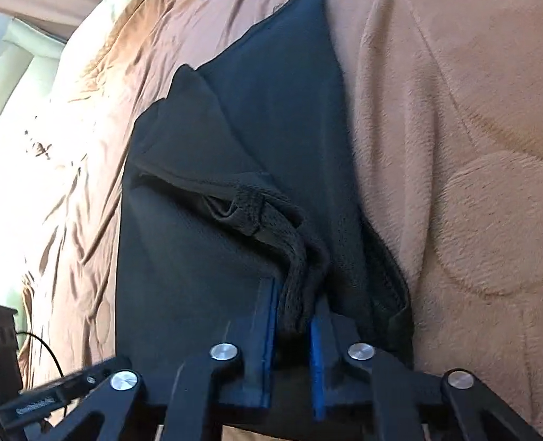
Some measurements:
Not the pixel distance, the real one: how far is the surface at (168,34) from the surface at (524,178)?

Estimated: 60.5 cm.

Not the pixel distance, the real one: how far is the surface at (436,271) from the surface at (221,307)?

Estimated: 10.8 cm.

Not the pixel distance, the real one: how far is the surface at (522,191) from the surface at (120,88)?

Estimated: 78.3 cm.

